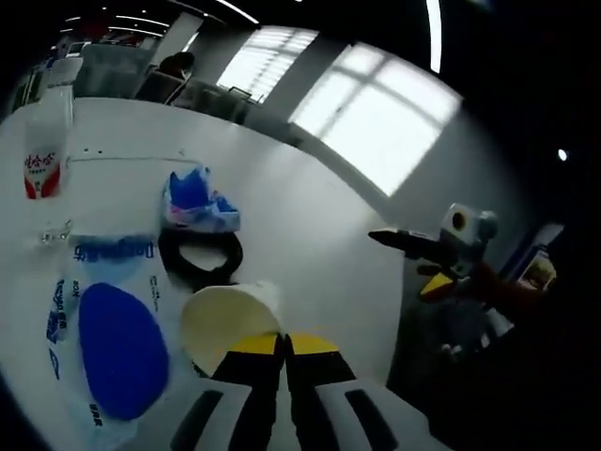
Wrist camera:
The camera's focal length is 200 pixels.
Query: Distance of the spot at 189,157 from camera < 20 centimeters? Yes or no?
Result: no
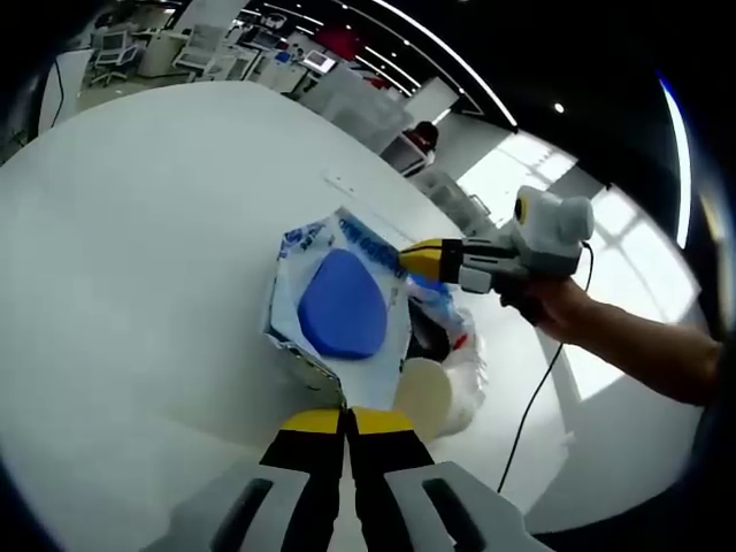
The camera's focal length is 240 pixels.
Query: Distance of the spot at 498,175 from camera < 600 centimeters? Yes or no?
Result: yes
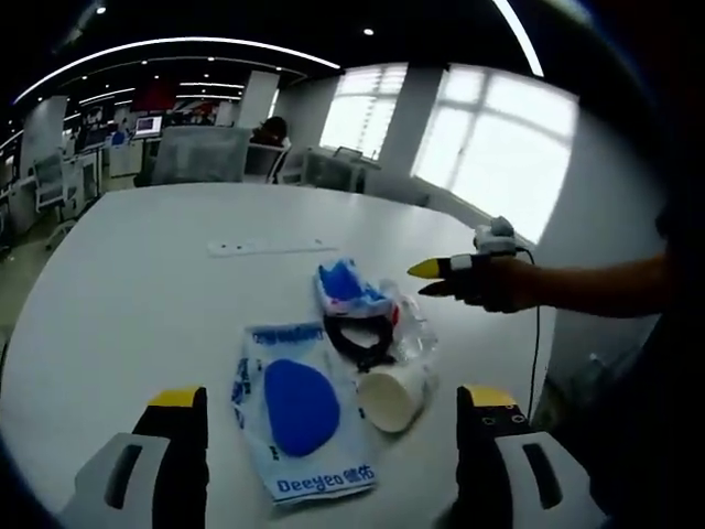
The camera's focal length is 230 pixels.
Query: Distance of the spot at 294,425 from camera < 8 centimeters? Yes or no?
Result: no
